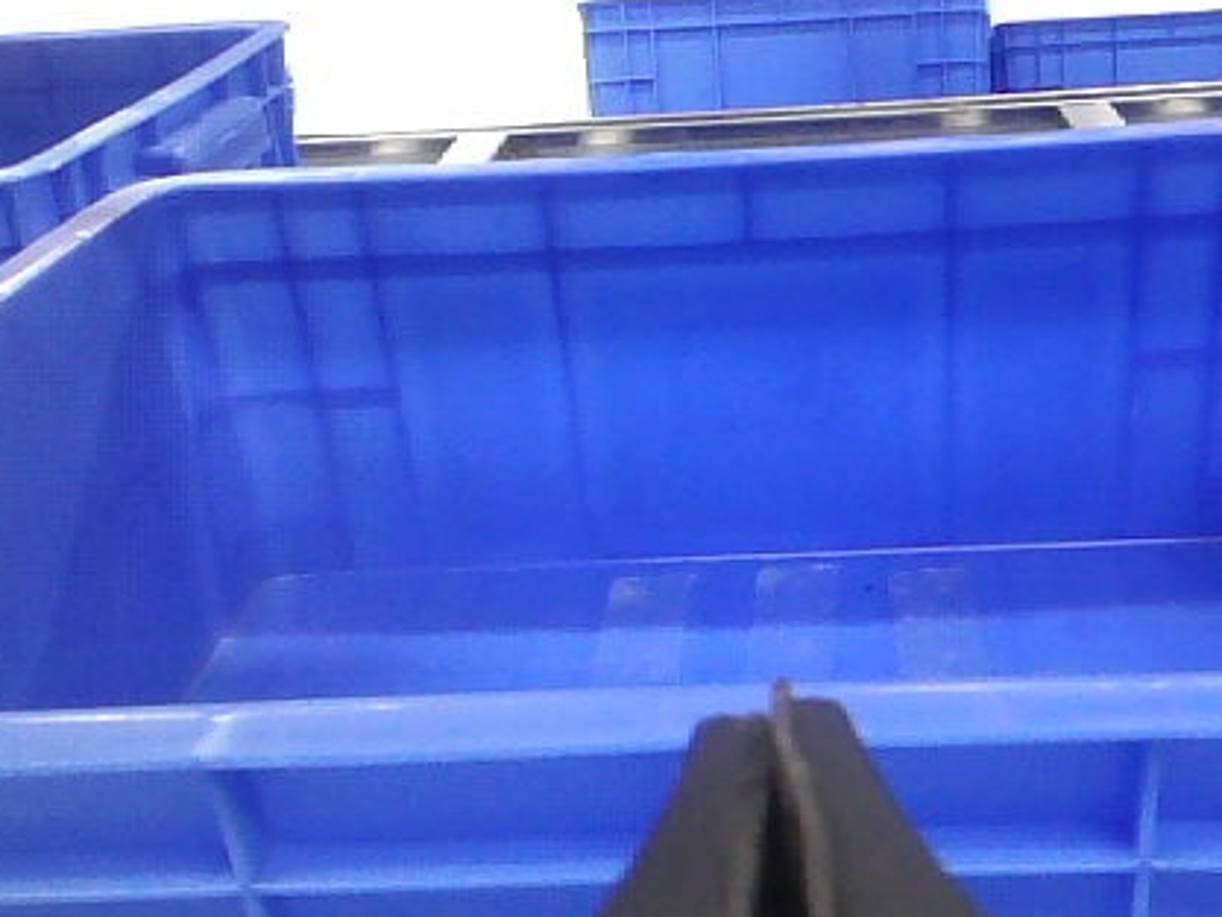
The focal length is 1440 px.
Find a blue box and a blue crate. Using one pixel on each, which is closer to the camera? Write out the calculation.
Blue box: at (1147, 48), depth ≈ 179.4 cm
Blue crate: at (892, 39), depth ≈ 149.5 cm
Comparison: 149.5 < 179.4
Closer to the camera: blue crate
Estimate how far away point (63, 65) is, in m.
0.81
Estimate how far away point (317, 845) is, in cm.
22.3
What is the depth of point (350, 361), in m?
0.52
